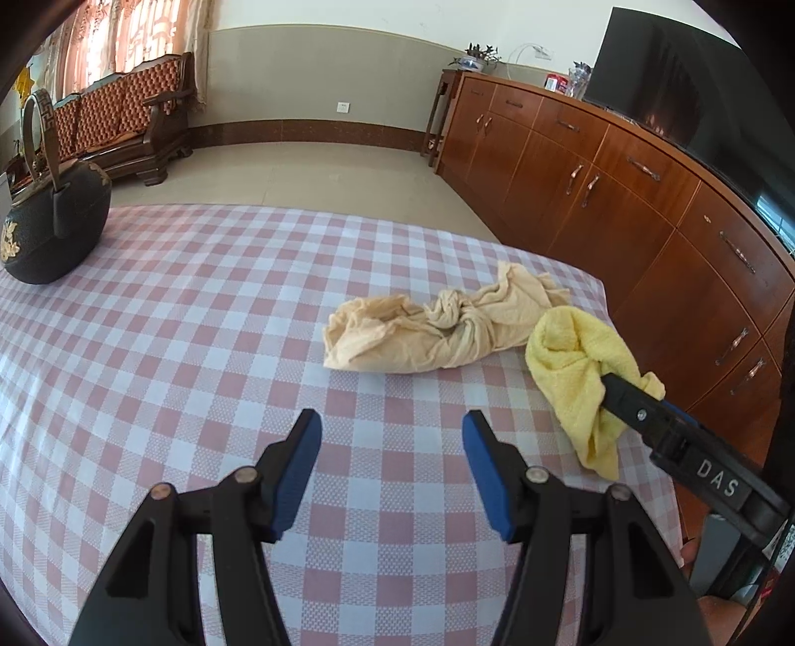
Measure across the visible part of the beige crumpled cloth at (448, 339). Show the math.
Physical size ~ 4.0 cm
Edges: (437, 295), (456, 367)
Apparent size = sqrt((456 - 437)**2 + (367 - 295)**2) = 74 px
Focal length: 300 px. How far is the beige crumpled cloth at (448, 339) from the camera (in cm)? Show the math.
Distance = focal length * physical size / apparent size = 300 * 4.0 / 74 = 16.2 cm
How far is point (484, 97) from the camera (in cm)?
117.2
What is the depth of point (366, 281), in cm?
21.1
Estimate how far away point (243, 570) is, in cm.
4.3
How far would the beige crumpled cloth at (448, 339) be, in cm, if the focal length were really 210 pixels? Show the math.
Distance = focal length * physical size / apparent size = 210 * 4.0 / 74 = 11.4 cm
